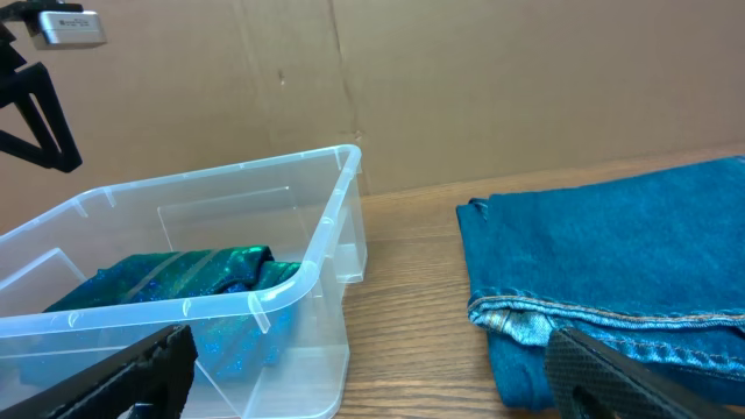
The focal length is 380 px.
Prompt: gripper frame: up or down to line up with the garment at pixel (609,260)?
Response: Down

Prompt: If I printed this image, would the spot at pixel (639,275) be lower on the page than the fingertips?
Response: No

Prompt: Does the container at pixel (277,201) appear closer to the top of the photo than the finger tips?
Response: Yes

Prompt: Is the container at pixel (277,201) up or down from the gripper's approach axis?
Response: Down

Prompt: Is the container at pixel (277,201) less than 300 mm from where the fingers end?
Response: No

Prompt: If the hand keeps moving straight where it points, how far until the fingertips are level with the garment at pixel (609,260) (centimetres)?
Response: Approximately 19.5 cm

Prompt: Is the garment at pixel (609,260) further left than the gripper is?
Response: No

